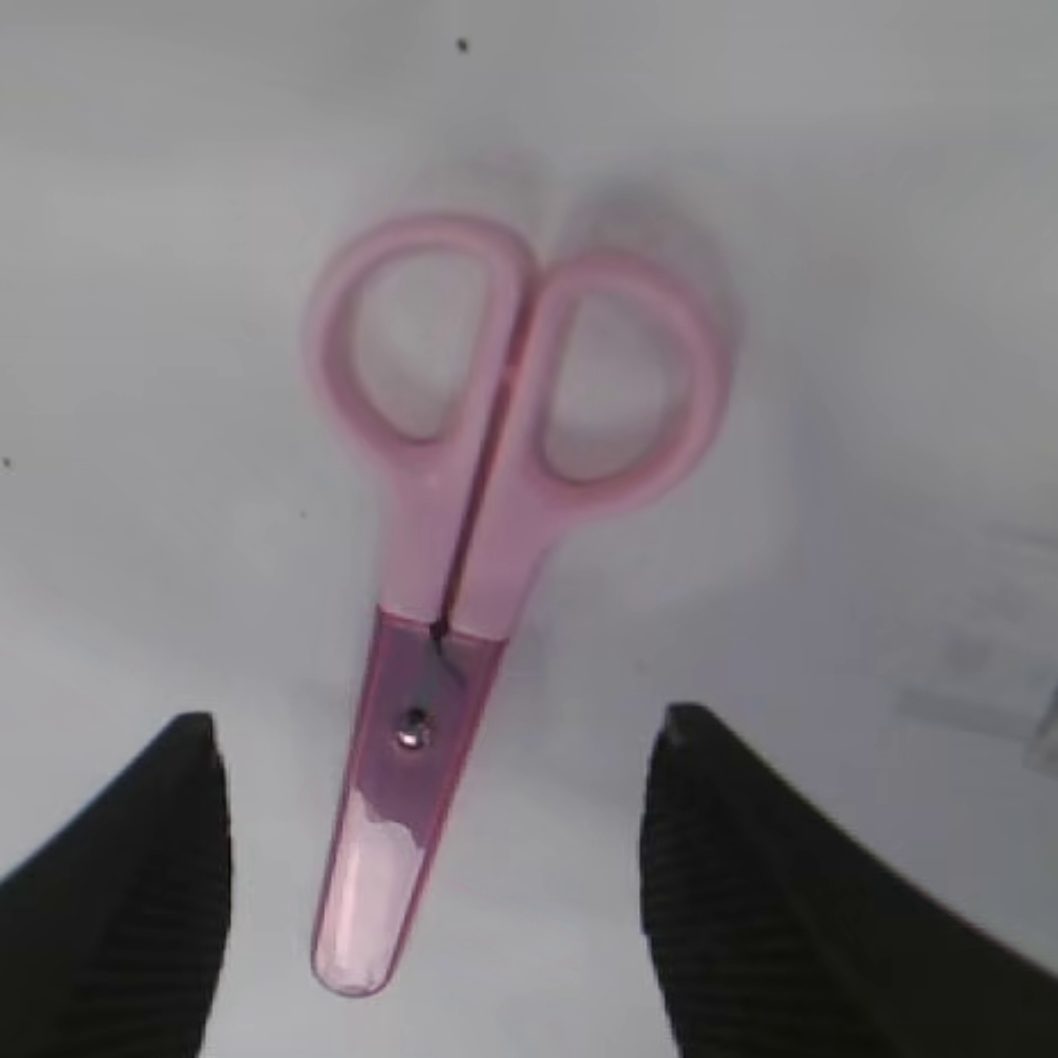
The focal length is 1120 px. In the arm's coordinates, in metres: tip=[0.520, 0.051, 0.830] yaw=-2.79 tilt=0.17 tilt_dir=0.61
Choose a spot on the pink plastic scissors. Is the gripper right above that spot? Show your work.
Pink plastic scissors: at (469, 551)
Where the gripper would land: (471, 566)
Offset right in the picture ~ 0.000 m
Offset up in the picture ~ 0.002 m
Picture right, in the arm's axes = (cos(yaw), sin(yaw)) = (cos(-2.79), sin(-2.79)) = (-0.939, -0.344)
Picture up, in the arm's axes = (-sin(yaw), cos(yaw)) = (0.344, -0.939)
Move = offset right * picture right + offset up * picture up = 0.000 * (-0.939, -0.344) + 0.002 * (0.344, -0.939) = (0.001, -0.002) m
Goal = tip + move = (0.520, 0.051) + (0.001, -0.002) = (0.521, 0.049) m
Distance to move = sqrt(0.001**2 + (-0.002)**2) = 0.002 m
Lined up (within 0.02 m)? 0.002 < 0.02, so yes
